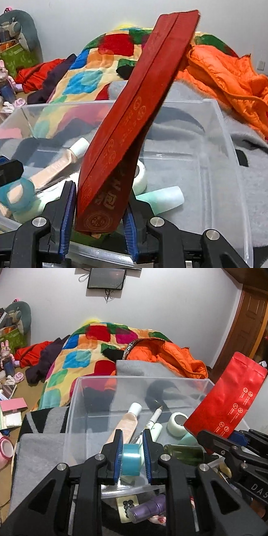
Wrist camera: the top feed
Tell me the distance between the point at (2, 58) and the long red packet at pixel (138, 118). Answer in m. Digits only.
1.71
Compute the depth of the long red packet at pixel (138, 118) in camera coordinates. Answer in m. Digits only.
0.07
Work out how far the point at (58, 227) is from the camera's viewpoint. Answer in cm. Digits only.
7
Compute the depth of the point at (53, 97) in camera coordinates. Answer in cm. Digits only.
62
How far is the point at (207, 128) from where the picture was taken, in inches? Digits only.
8
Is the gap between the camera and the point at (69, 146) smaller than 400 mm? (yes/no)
yes
